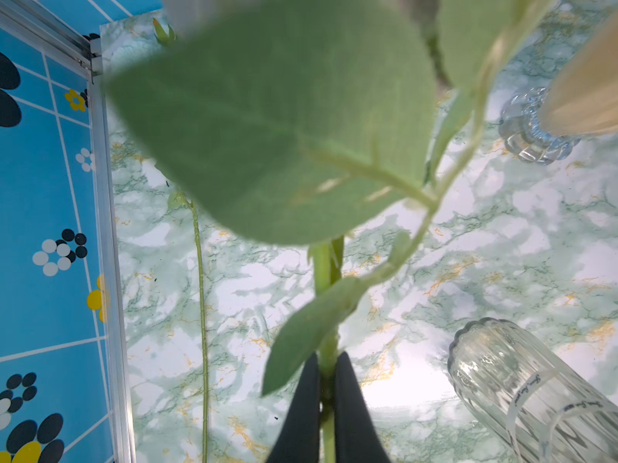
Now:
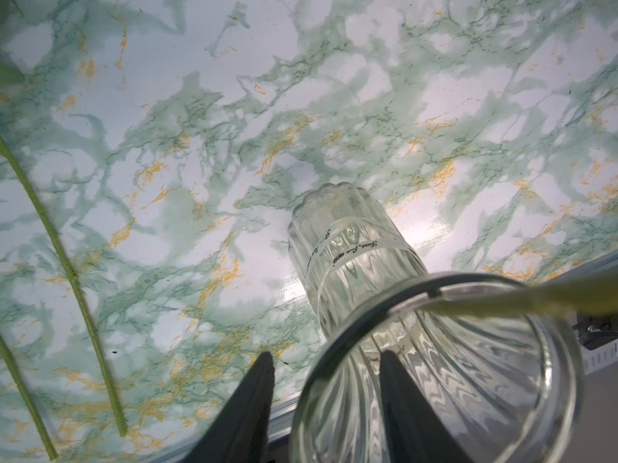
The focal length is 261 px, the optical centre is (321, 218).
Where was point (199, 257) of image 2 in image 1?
[364, 352]
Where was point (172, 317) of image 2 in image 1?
hidden
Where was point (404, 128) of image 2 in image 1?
[561, 282]
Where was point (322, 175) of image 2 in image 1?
[480, 307]
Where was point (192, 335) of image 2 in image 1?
hidden
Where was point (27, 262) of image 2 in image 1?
[246, 322]
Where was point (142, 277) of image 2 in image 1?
hidden
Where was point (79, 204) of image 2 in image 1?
[292, 289]
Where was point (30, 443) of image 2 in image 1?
out of view
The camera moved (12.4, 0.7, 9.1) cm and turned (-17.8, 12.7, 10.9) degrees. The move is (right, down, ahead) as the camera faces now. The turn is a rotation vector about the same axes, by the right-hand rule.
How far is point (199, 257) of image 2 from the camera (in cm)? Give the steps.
Match in image 1: (364, 352)
Lens distortion: small, but non-square pixels can throw off triangulation
Estimated depth ~ 27.5 cm
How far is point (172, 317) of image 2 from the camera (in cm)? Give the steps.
Match in image 1: hidden, so can't triangulate
Estimated depth ~ 28.4 cm
